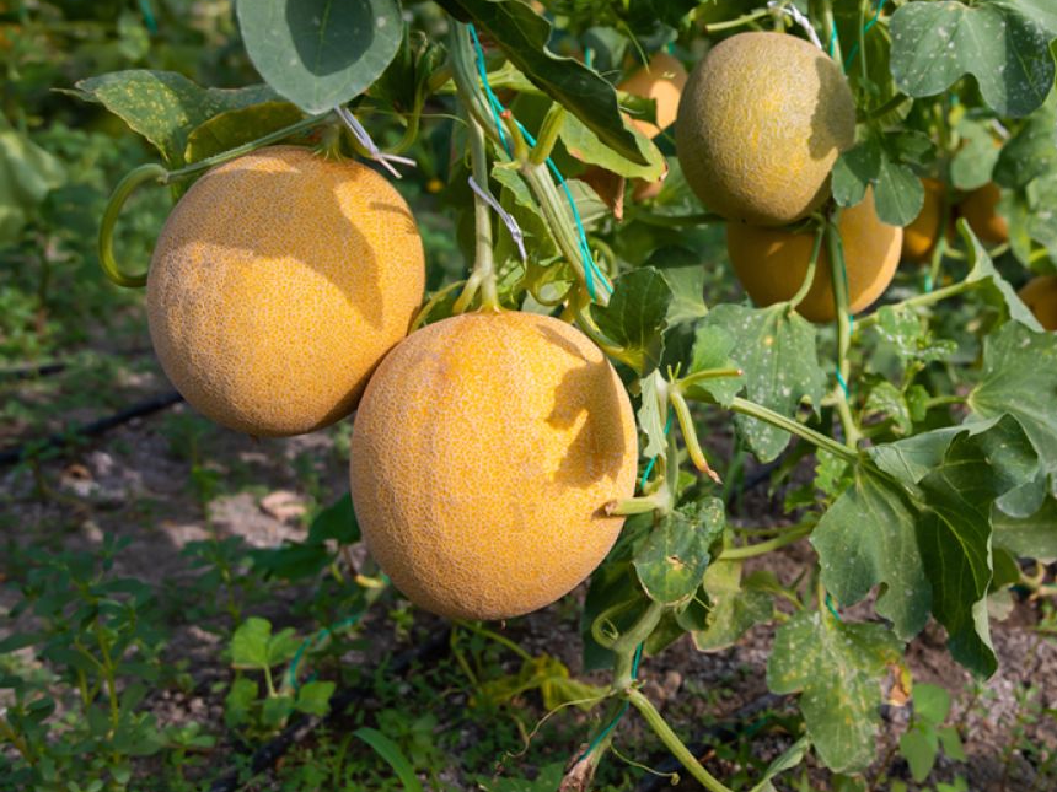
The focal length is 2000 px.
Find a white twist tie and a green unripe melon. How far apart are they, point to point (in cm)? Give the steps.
White twist tie: at (503, 217), depth ~ 107.6 cm
Green unripe melon: at (765, 128), depth ~ 127.7 cm
Offset across the image ~ 16.5 cm
Depth offset = 127.7 - 107.6 = 20.1 cm
Straight-line distance = sqrt(offset across the image**2 + depth offset**2) = sqrt(16.5**2 + 20.1**2) = 26.0 cm
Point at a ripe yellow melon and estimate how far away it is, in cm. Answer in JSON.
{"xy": [491, 462], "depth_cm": 97.7}
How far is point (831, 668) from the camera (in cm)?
131.8
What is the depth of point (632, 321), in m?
1.027
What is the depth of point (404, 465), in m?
0.984
